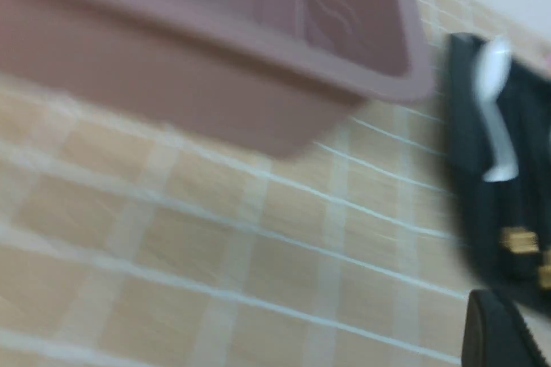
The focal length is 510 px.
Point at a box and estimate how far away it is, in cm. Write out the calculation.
Pixel: (238, 97)
Endpoints: (7, 72), (434, 72)
Size in the image = 434 - 7 = 427 px
Actual size ~ 20.1 cm
Depth = focal length * actual size / size in the image = 510 * 20.1 / 427 = 24.0 cm
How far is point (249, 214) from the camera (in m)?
0.267
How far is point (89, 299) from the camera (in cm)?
20.1
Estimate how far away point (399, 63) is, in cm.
26.1
